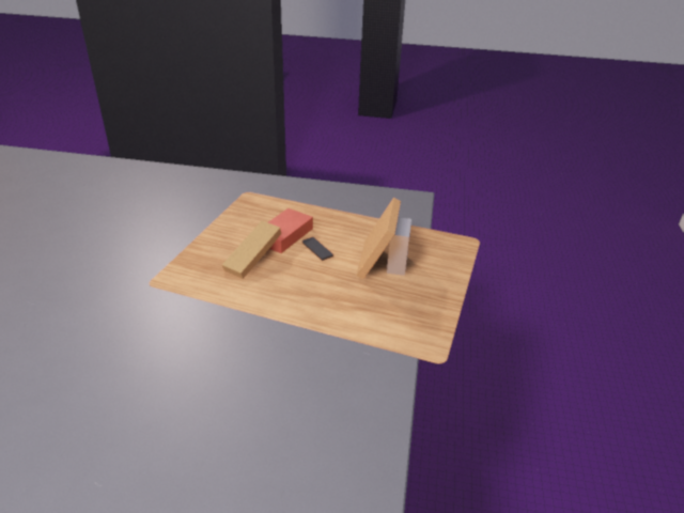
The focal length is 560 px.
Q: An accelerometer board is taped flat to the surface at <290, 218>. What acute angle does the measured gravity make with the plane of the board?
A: roughly 90 deg
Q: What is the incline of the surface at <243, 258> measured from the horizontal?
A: roughly 16 deg
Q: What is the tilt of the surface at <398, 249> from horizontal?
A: roughly 90 deg
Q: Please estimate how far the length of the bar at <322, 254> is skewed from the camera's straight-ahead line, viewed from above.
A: roughly 36 deg
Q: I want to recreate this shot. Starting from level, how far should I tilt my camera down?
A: roughly 35 deg
